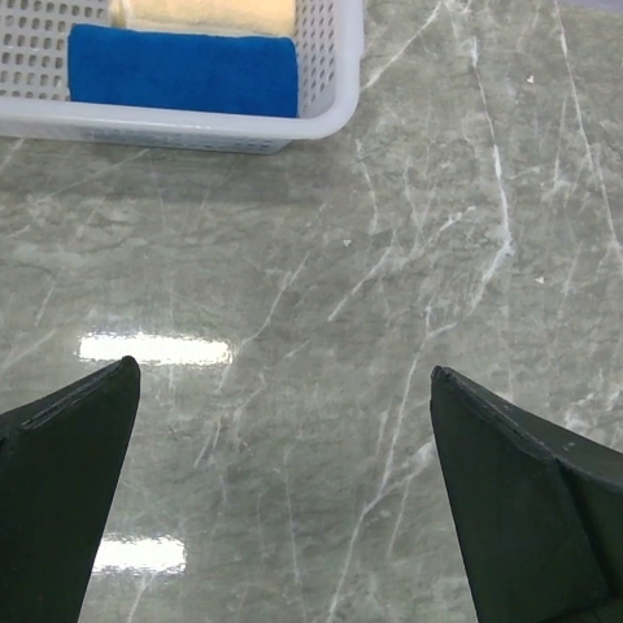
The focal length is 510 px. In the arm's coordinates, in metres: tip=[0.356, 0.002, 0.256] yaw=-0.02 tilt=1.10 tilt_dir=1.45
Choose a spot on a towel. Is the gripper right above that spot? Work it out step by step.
Towel: pixel (125, 68)
Spot straight below the gripper: (233, 404)
Error right in the image ≈ -0.085 m
Error up in the image ≈ 0.215 m
Image right, in the arm's axes = (cos(yaw), sin(yaw)) = (cos(-0.02), sin(-0.02)) = (1.000, -0.020)
Image up, in the arm's axes = (-sin(yaw), cos(yaw)) = (0.020, 1.000)
Move = error right × image right + error up × image up = -0.085 × (1.000, -0.020) + 0.215 × (0.020, 1.000) = (-0.081, 0.217) m
Goal = tip + move = (0.356, 0.002) + (-0.081, 0.217) = (0.275, 0.219) m
Length of the move = √((-0.081)² + 0.217²) = 0.232 m
Lined up (within 0.02 m)? 0.232 ≥ 0.02, so no
